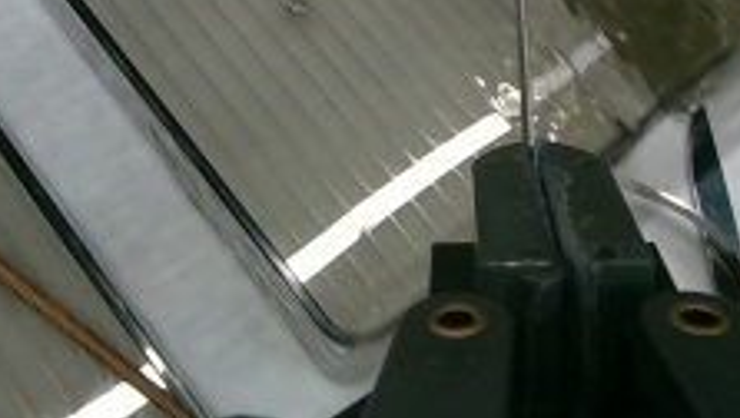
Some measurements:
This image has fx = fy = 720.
Is the surface at (356, 4) in front of the surface at (399, 270), as seen from the camera?
=> nope
How far is the surface at (48, 167) from the surface at (280, 167) (centimeters)? Roughly is fine.
=> 8
In this picture, how far from the camera is the surface at (652, 48) (centimeters)? Roughly is fine.
=> 25
